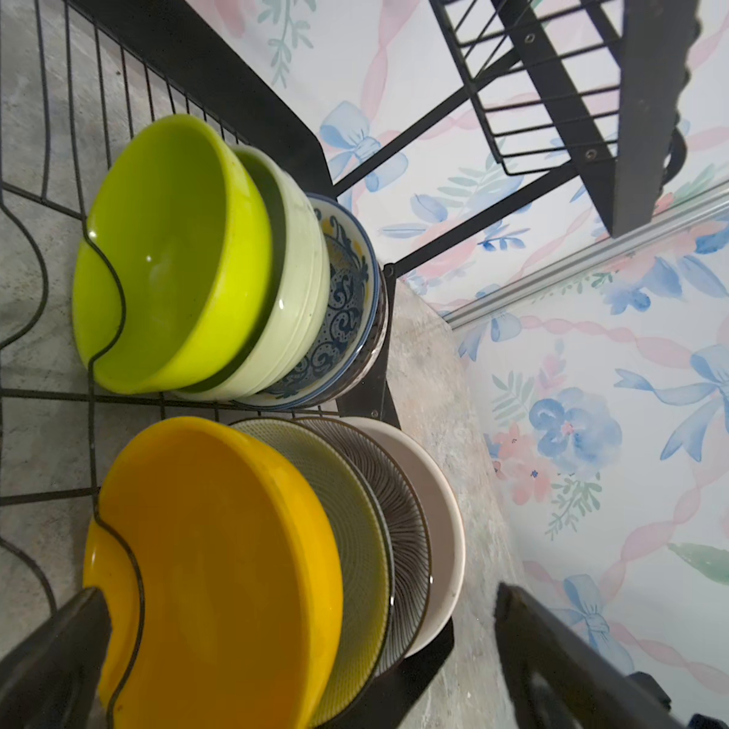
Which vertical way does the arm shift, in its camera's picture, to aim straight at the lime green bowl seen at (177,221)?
up

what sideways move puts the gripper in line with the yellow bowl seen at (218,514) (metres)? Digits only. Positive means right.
-0.031

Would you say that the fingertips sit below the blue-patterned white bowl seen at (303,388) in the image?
yes

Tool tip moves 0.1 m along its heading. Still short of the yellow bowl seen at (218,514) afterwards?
no

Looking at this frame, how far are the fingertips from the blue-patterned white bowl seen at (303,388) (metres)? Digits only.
0.122

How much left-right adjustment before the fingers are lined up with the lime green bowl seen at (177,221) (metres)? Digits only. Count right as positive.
-0.060

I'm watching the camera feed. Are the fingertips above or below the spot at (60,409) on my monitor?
below

